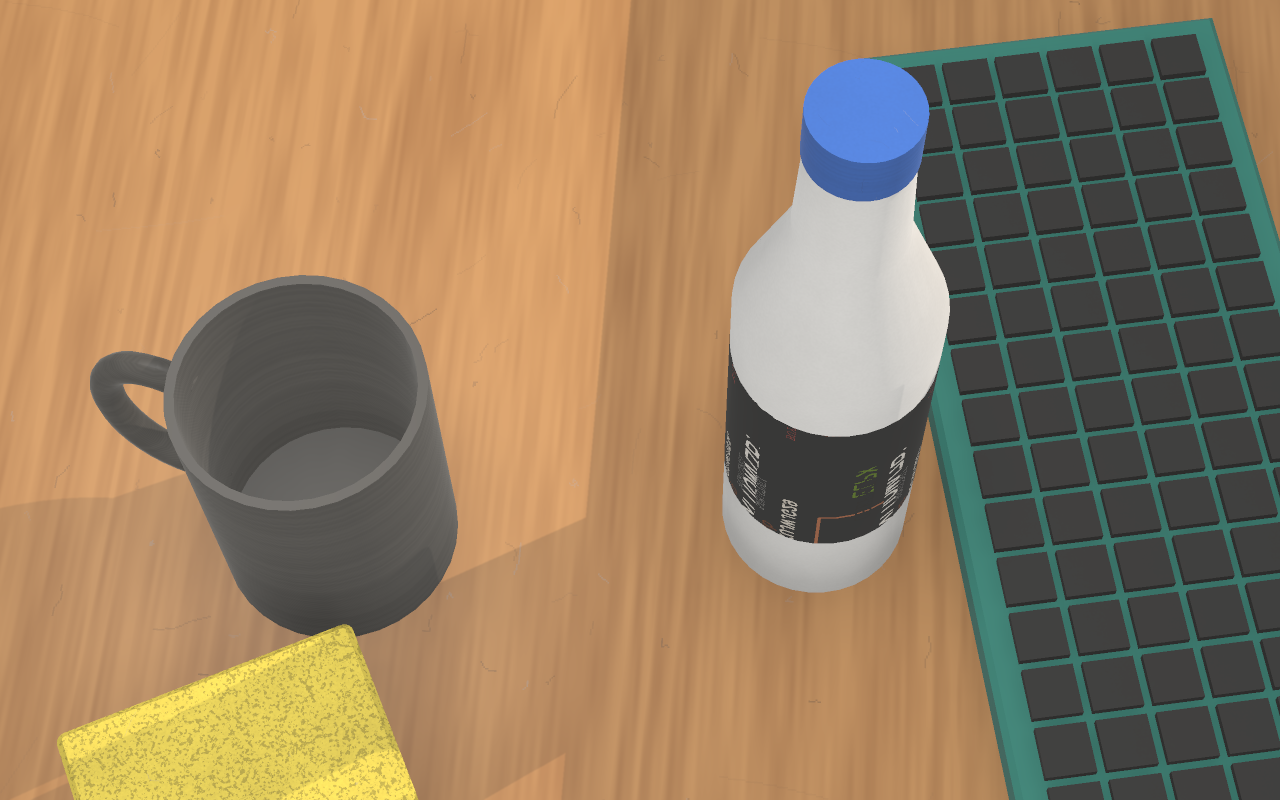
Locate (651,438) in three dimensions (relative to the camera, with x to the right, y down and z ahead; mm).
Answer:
(4, 13, 754)

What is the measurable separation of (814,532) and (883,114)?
0.185 meters

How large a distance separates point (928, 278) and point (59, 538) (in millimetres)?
314

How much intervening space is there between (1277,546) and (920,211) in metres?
0.165

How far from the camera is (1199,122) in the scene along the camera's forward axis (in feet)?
2.598

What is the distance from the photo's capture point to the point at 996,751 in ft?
2.308

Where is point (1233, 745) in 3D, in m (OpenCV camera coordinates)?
(0.181, 0.105, 0.686)

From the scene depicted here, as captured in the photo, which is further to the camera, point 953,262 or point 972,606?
point 953,262

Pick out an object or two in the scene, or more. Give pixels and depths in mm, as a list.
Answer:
- bottle [835, 342]: 592 mm

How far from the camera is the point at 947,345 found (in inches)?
29.64

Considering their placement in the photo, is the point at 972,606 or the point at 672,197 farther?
the point at 672,197

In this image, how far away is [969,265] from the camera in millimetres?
763

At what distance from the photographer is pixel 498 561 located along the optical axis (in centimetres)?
73.5

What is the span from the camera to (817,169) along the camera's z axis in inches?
21.31

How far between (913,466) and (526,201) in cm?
19.3

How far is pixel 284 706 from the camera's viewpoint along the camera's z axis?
672mm

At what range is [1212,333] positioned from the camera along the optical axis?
750 millimetres

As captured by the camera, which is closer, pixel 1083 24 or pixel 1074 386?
pixel 1074 386
